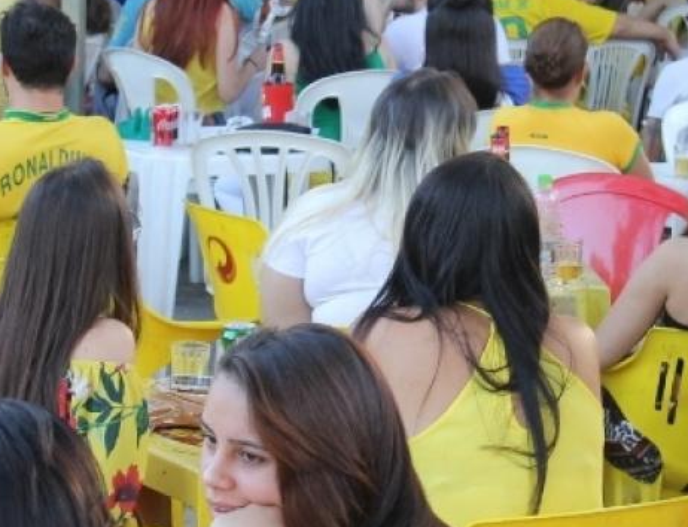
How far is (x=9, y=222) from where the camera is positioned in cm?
542

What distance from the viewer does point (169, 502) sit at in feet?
13.6

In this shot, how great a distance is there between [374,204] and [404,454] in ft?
6.60

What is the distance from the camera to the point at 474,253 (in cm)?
345

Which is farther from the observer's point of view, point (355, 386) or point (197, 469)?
point (197, 469)

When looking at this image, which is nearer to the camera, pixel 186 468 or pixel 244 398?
pixel 244 398

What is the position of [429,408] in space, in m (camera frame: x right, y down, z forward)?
(0.13, 0.22, 3.38)

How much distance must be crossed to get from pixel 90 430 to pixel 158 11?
4.40 meters

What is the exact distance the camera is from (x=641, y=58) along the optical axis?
921 centimetres

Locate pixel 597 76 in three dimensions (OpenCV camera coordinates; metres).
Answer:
(1.07, -0.79, 9.25)

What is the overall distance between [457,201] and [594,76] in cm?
588

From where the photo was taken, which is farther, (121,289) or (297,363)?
(121,289)

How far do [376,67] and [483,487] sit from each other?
172 inches

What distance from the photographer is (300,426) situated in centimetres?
248

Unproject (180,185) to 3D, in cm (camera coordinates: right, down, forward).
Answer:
(-49, -23, 652)

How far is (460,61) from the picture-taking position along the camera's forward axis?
6.38 meters

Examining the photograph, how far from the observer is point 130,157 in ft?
22.0

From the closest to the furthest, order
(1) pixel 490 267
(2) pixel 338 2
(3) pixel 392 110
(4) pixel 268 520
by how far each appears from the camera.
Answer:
(4) pixel 268 520
(1) pixel 490 267
(3) pixel 392 110
(2) pixel 338 2

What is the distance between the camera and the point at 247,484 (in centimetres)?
250

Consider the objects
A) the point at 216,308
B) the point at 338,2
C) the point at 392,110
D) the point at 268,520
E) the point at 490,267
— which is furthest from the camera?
the point at 338,2

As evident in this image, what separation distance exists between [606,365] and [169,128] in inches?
102

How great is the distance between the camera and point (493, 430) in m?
3.36

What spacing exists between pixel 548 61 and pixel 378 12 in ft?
8.85
